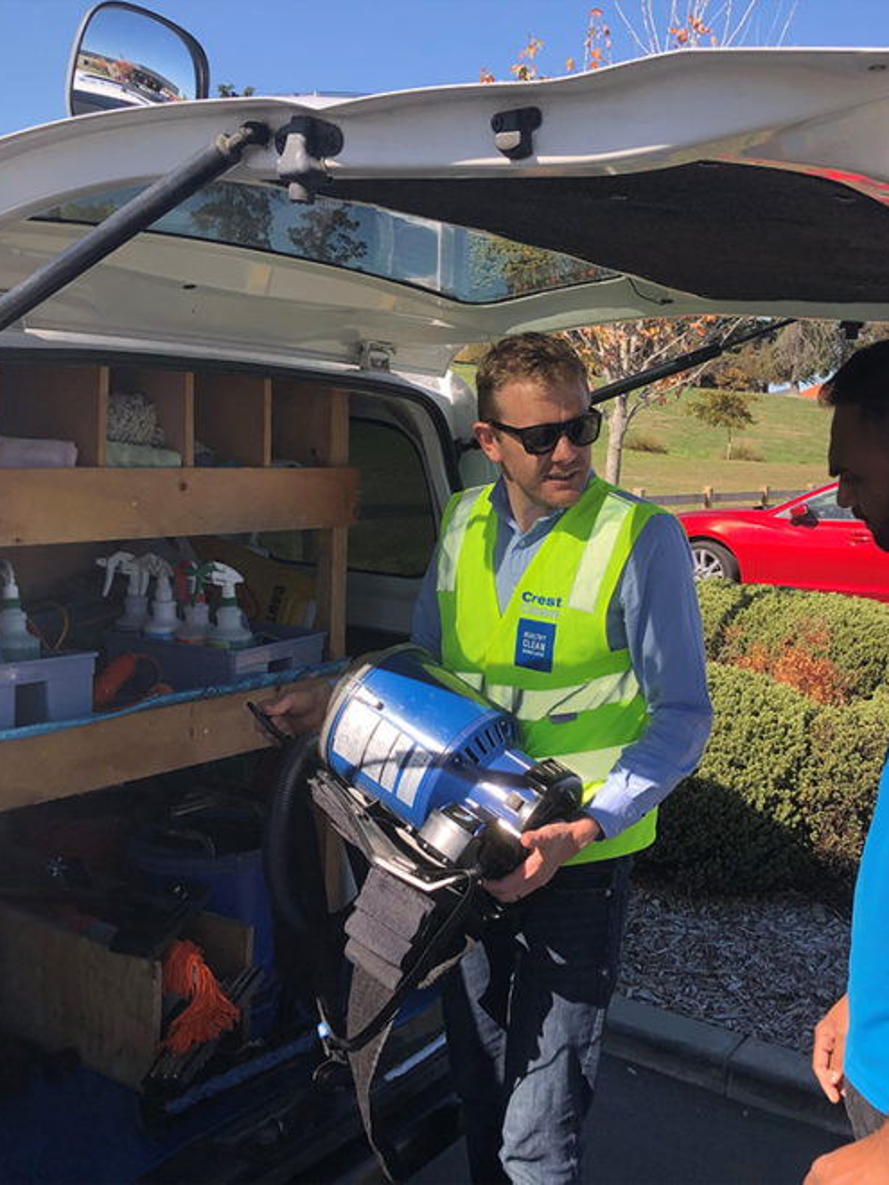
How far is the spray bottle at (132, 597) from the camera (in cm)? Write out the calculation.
Edge pixels: (122, 550), (130, 630)
Physical span ≈ 22.5 cm
Apparent span = sqrt((130 - 122)^2 + (630 - 550)^2) = 80 px
Focal length ≈ 1140 px
Depth = focal length * physical span / apparent span = 1140 * 22.5 / 80 = 320.6 cm
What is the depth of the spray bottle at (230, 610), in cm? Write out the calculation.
Edge pixels: (229, 565), (232, 647)
Physical span ≈ 22.8 cm
Apparent span = sqrt((232 - 229)^2 + (647 - 565)^2) = 82 px
Depth = focal length * physical span / apparent span = 1140 * 22.8 / 82 = 317.0 cm
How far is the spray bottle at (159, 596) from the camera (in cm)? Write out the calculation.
Edge pixels: (160, 557), (161, 638)
Physical span ≈ 22.6 cm
Apparent span = sqrt((161 - 160)^2 + (638 - 557)^2) = 81 px
Depth = focal length * physical span / apparent span = 1140 * 22.6 / 81 = 318.1 cm
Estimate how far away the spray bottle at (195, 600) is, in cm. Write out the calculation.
Edge pixels: (194, 564), (194, 643)
Physical span ≈ 22.1 cm
Apparent span = 643 - 564 = 79 px
Depth = focal length * physical span / apparent span = 1140 * 22.1 / 79 = 318.9 cm
